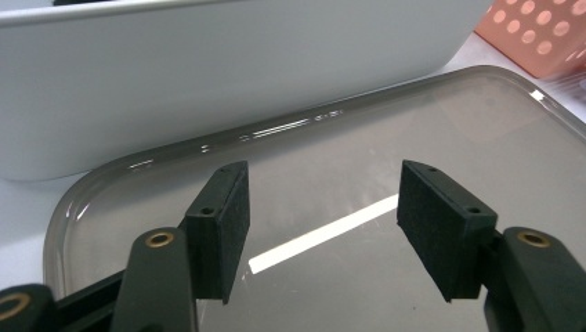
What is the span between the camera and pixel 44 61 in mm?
88

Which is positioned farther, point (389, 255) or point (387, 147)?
point (387, 147)

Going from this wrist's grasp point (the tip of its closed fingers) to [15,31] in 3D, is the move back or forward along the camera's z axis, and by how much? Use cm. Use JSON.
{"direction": "back", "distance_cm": 3.3}

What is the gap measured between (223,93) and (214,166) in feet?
0.121

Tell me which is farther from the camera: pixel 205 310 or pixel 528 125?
pixel 528 125

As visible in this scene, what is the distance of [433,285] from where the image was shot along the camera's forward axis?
130 mm

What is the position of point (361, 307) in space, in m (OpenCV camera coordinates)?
(0.028, 0.057, 0.120)

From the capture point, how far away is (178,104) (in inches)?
5.01

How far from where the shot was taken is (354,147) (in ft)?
0.555

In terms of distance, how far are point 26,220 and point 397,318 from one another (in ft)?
0.510

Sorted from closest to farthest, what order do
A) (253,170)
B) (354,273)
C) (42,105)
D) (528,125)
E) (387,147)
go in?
(42,105), (354,273), (253,170), (387,147), (528,125)

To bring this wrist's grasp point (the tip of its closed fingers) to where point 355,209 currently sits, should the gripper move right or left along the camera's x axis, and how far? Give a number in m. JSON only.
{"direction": "right", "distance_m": 0.020}

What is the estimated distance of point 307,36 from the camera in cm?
12.9

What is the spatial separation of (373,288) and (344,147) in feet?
0.247

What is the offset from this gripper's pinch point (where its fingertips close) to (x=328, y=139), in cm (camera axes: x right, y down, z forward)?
(1.0, -2.2, 5.8)

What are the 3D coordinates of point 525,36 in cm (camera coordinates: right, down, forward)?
(18.5, -10.2, 23.6)

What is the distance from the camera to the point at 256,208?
139 millimetres

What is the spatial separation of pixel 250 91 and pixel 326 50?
0.041 meters

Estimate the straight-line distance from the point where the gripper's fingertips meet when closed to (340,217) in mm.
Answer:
37

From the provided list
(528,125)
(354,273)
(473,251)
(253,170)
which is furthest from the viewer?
(528,125)

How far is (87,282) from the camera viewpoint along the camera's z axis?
4.36 inches

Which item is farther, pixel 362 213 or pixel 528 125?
pixel 528 125

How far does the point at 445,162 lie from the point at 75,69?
0.586 feet

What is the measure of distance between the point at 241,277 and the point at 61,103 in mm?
91

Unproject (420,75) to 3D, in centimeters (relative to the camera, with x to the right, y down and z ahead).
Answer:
(9.1, -6.4, 21.1)

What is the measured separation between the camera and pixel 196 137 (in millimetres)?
150

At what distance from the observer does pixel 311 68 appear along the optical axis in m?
0.148
